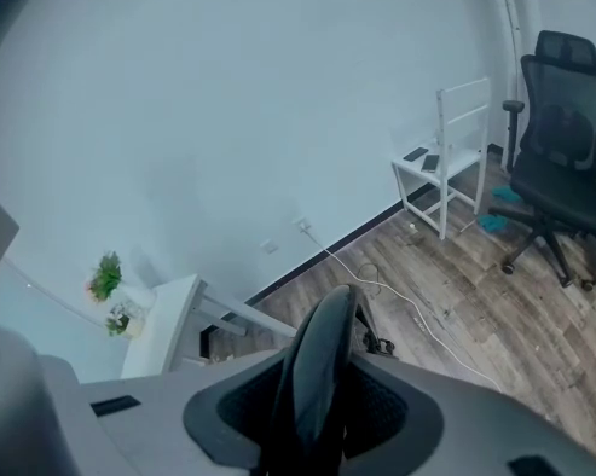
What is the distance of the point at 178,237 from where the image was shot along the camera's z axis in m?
1.022

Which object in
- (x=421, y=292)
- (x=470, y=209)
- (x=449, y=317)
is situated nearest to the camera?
(x=449, y=317)

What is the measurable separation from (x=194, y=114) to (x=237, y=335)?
1523 mm

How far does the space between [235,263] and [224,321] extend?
17.64 inches

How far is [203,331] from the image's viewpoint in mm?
1551

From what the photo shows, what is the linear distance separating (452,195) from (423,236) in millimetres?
409

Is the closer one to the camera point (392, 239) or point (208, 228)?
point (208, 228)

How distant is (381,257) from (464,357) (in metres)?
0.766

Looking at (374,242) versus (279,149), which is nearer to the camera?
(279,149)

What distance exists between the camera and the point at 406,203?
121.6 cm

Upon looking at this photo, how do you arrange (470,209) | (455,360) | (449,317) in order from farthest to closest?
(470,209), (449,317), (455,360)

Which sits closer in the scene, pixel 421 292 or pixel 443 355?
pixel 443 355

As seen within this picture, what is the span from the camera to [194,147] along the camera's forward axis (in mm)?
797

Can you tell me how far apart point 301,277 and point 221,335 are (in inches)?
36.58

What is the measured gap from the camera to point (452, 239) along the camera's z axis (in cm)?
93.1

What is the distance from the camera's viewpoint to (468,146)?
0.758 m

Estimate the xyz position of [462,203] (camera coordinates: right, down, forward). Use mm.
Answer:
(1189, -290, 1036)

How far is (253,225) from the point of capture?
110.9 centimetres

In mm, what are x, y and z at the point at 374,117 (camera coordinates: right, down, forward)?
(404, -684, 887)

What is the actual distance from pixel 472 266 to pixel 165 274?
77.10 inches

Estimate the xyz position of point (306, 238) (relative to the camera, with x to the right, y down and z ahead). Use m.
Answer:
(0.058, 0.004, 1.262)

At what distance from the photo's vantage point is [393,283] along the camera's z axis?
0.987 meters

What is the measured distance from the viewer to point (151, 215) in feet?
2.976
